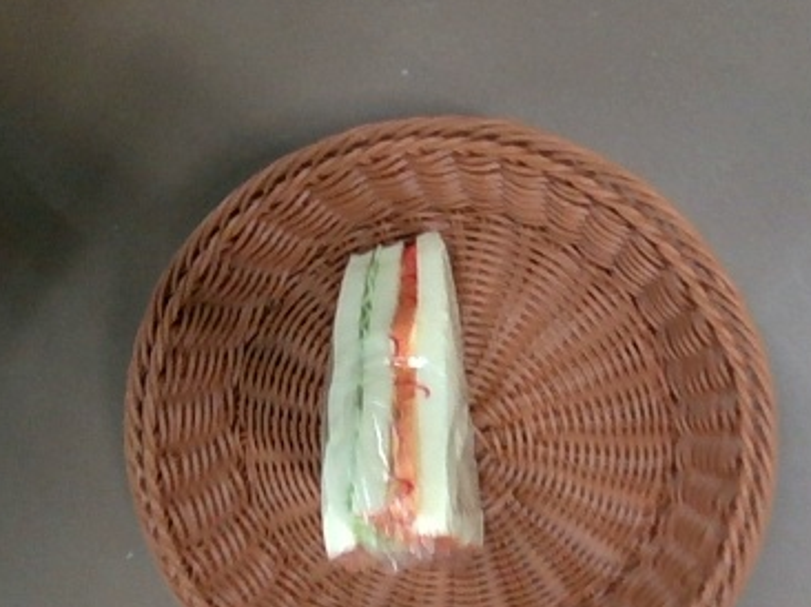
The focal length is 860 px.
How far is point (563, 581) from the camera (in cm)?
43.3
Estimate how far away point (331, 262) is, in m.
0.41
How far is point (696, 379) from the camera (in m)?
0.40
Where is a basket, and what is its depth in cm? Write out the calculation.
Position in the image: (665, 386)
Endpoints: (125, 434), (774, 434)
Size in the image = 774 − 125 = 649 px
True size ≈ 29.2 cm
Depth = focal length × true size ÷ size in the image = 860 × 29.2 ÷ 649 = 38.7 cm
